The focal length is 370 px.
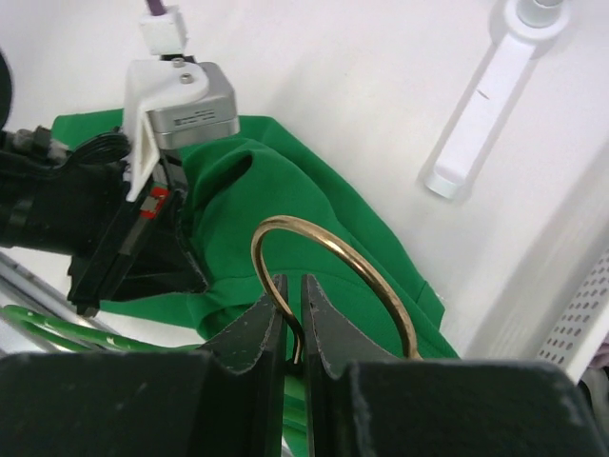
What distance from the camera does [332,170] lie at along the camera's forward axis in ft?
1.051

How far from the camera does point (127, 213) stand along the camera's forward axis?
0.193 metres

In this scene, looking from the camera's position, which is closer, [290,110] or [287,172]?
[287,172]

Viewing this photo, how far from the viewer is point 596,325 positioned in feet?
0.746

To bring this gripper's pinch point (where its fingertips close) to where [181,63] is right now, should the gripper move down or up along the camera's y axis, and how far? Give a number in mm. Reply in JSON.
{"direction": "up", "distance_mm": 101}

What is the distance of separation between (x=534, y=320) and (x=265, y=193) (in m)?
0.246

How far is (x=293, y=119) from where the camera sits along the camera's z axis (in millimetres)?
348

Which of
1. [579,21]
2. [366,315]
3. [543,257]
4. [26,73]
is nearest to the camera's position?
[366,315]

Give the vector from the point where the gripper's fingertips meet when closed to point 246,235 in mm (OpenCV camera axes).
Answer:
(-39, -17, 132)

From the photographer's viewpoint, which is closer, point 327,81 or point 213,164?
point 213,164

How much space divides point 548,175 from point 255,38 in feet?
0.986

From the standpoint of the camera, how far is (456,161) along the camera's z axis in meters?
0.314

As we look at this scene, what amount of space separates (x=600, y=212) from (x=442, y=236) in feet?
0.452

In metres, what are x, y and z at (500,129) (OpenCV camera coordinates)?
(0.177, -0.092, 0.334)

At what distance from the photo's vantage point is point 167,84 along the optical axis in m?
0.169

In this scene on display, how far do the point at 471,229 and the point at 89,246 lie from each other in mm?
290

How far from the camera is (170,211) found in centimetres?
21.7

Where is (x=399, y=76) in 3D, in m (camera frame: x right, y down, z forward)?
(0.089, -0.145, 0.348)

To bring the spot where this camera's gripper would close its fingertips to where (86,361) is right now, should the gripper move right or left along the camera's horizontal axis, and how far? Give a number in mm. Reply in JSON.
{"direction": "left", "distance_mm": 17}

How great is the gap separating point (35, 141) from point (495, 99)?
0.336 meters

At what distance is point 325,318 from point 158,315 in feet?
0.872

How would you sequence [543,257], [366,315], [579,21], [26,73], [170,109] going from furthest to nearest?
[26,73], [579,21], [543,257], [366,315], [170,109]

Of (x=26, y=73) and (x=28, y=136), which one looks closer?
(x=28, y=136)

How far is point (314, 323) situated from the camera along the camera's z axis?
0.094 meters

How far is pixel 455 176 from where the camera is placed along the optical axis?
0.311m

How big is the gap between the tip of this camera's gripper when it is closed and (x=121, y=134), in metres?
0.112

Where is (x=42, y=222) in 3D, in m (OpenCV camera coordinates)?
(-0.130, -0.005, 0.183)
